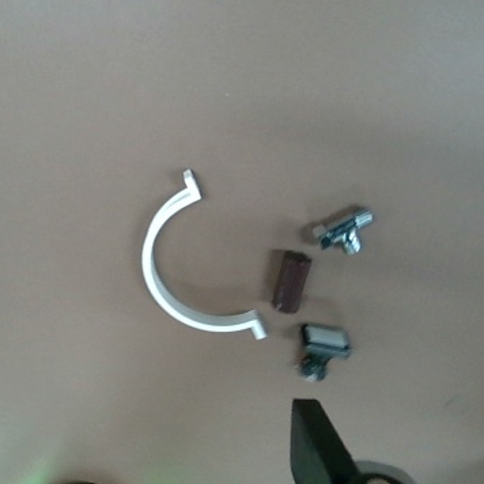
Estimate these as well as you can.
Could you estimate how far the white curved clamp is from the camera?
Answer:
roughly 57.5 cm
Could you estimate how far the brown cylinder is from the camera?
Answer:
roughly 53.8 cm
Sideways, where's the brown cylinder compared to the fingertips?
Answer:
13.9 cm to the right
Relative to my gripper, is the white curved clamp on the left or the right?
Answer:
right
